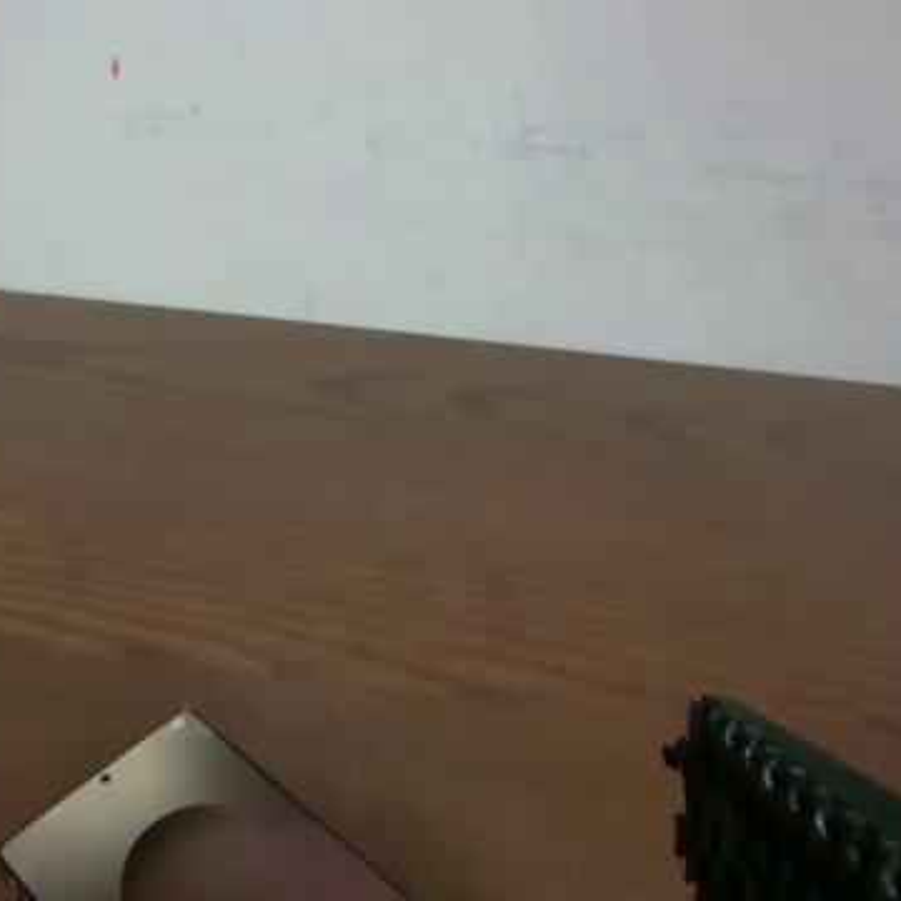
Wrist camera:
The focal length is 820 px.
> Is the phone at (x=178, y=829) beyond where the jaws end up after a 10 inches advance along their pointing direction?
No
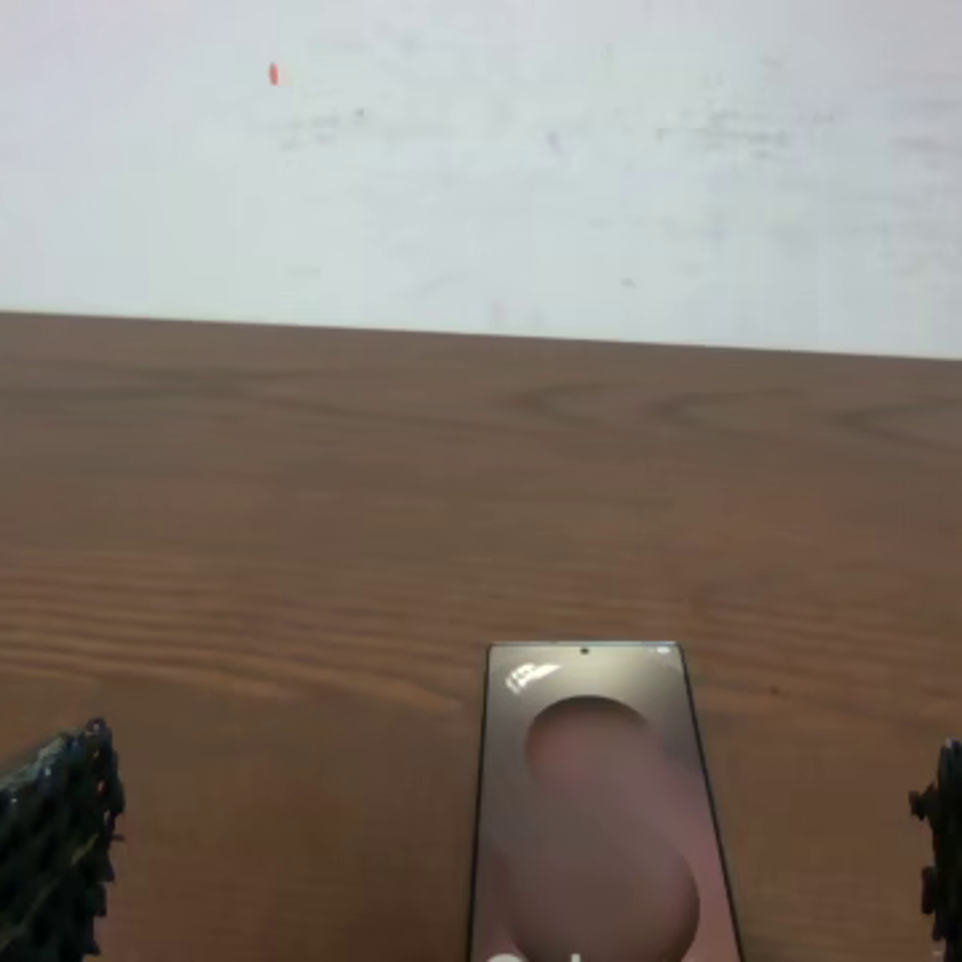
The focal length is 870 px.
> Is the phone at (x=602, y=885) beyond where the jaws end up after a 2 inches advance along their pointing direction?
Yes
